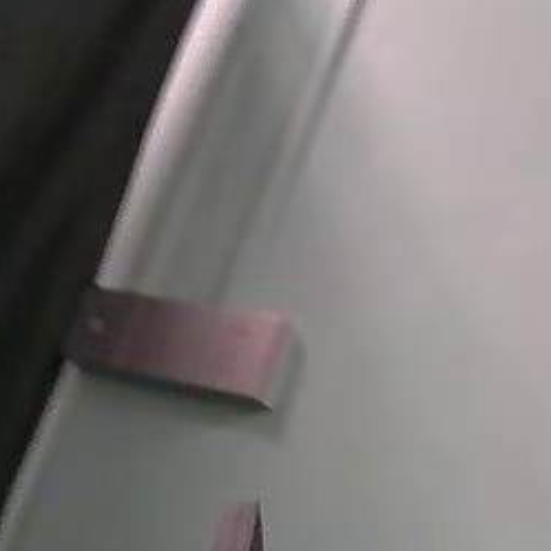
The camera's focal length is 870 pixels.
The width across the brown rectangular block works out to 0.08 meters.
